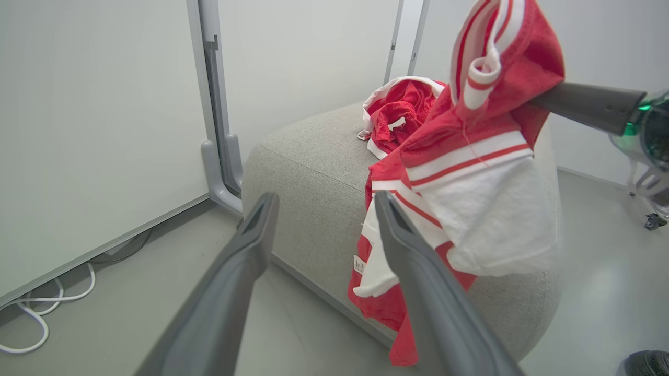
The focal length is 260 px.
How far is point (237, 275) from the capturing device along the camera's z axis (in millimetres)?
68

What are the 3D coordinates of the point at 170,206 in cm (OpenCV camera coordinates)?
(-43.8, 7.1, 67.0)

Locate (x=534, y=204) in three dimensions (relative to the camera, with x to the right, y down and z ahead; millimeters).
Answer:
(124, 15, 155)

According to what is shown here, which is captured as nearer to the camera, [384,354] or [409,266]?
[409,266]

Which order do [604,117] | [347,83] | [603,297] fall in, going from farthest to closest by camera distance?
[347,83], [603,297], [604,117]

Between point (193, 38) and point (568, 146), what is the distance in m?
1.60

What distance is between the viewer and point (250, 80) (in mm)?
736

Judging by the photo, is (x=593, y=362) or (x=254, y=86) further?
(x=254, y=86)

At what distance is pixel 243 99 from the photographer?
741 mm

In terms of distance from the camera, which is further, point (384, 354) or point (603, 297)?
point (603, 297)

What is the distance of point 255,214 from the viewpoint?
89mm

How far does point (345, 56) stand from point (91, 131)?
891 millimetres

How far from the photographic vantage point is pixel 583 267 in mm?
711

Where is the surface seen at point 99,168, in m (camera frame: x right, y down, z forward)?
(-0.483, -0.023, 0.504)

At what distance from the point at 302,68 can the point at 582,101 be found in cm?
86.0

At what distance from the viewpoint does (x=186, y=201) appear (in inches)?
27.88

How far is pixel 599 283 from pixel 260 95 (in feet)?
3.66

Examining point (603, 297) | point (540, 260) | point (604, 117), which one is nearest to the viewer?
point (604, 117)

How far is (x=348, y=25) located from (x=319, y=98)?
30.5 centimetres

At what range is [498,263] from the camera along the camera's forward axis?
0.16 metres

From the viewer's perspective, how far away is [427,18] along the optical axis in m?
1.20

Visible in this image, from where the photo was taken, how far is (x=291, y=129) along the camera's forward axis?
1.737 ft

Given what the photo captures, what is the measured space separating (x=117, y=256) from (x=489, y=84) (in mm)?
836
